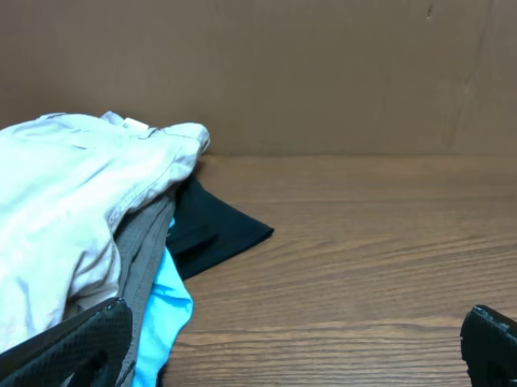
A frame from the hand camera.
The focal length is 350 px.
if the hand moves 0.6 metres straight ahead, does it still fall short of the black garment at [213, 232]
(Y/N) N.
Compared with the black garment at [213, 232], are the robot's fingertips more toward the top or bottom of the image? Bottom.
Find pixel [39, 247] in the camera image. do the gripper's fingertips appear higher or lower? Lower.
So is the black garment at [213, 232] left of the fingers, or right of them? Left.
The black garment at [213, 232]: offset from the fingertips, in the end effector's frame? Left: 0.099 metres, down: 0.143 metres, forward: 0.269 metres.
